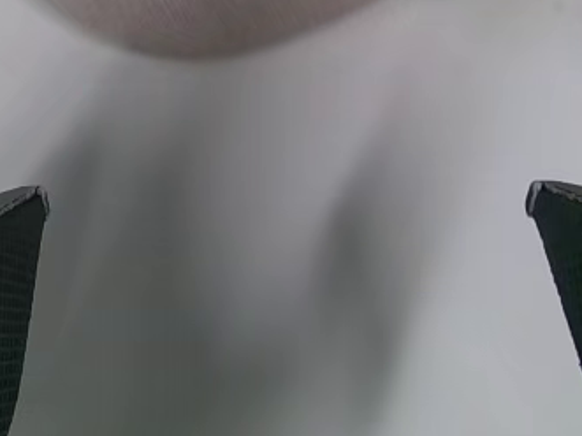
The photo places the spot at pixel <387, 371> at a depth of 15.8cm.
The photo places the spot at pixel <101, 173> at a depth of 14.9cm.
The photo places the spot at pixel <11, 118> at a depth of 14.5cm.
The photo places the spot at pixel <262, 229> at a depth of 15.9cm.
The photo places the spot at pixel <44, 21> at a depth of 15.2cm.
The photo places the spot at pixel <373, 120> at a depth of 17.6cm.
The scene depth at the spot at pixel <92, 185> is 14.7cm.
